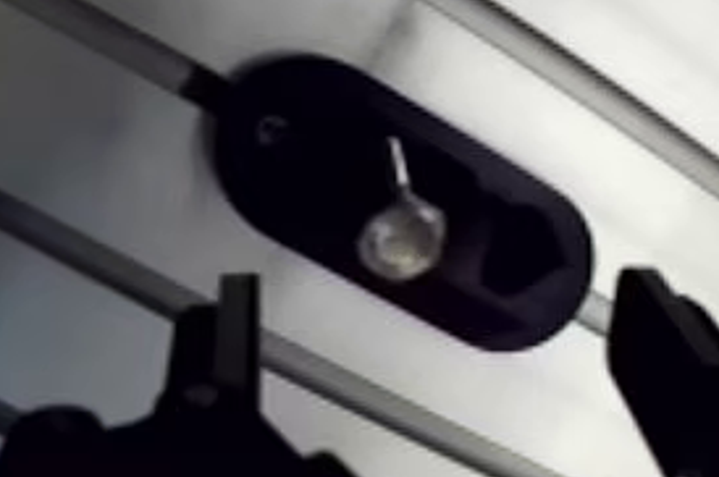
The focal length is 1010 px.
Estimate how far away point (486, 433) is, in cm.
26.7
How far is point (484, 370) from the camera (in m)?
0.263
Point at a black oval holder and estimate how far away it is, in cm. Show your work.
Location: (300, 145)
Endpoints: (348, 280), (440, 119)
Apparent size = √((440 - 348)² + (280 - 119)²) = 185 px
Physical size ≈ 4.5 cm
Depth = focal length × physical size / apparent size = 1010 × 4.5 / 185 = 24.6 cm
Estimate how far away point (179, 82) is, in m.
0.245
